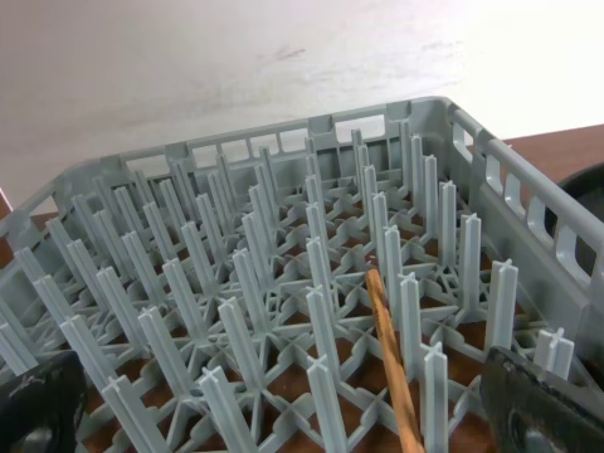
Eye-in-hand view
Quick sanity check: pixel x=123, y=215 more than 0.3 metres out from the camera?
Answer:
Yes.
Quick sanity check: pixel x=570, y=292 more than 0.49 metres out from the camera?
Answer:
No.
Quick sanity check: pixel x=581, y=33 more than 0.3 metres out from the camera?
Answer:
Yes.
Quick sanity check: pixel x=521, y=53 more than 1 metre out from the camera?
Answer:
No.
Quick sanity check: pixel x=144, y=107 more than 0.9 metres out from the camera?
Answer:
No.
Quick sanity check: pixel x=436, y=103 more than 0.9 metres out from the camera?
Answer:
No.
